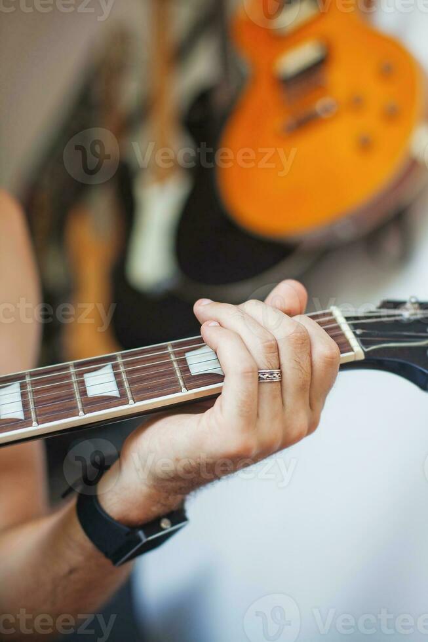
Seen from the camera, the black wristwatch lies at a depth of 52 cm.
